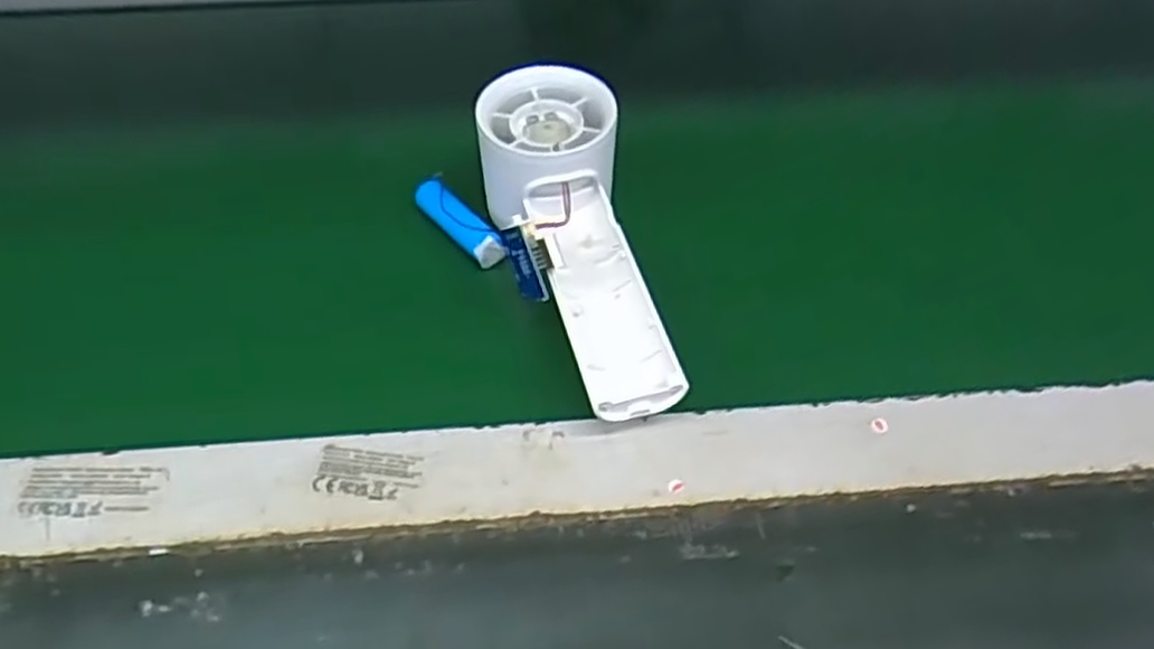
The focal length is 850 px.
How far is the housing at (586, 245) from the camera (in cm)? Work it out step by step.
Edge pixels: (528, 65), (619, 421)
Actual size ≈ 14.4 cm
Size in the image = √((619 − 528)² + (421 − 65)²) = 367 px
Depth = focal length × actual size ÷ size in the image = 850 × 14.4 ÷ 367 = 33.4 cm
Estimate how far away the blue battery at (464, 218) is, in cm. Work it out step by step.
Edge pixels: (419, 184), (500, 261)
Actual size ≈ 4.8 cm
Size in the image = √((500 − 419)² + (261 − 184)²) = 112 px
Depth = focal length × actual size ÷ size in the image = 850 × 4.8 ÷ 112 = 36.4 cm
